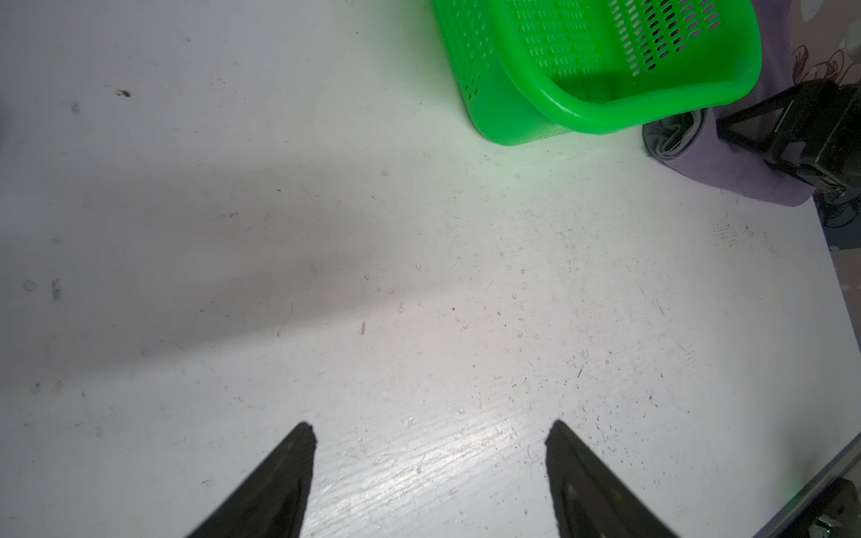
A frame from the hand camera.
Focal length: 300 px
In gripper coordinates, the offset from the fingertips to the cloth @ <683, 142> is ten inches to the right, two inches up and eleven inches forward.
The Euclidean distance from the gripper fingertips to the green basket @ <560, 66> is thirteen inches.
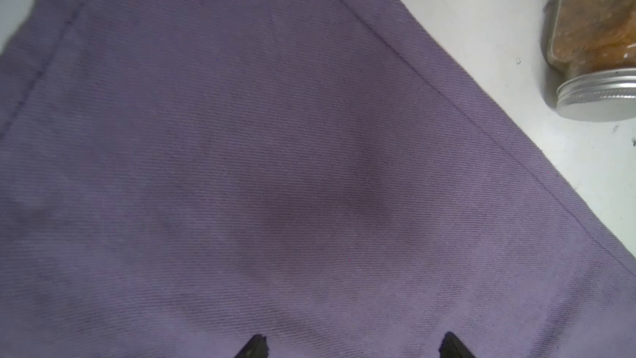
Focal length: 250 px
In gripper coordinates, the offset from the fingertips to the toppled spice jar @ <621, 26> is five inches to the right, four inches up and three inches forward.
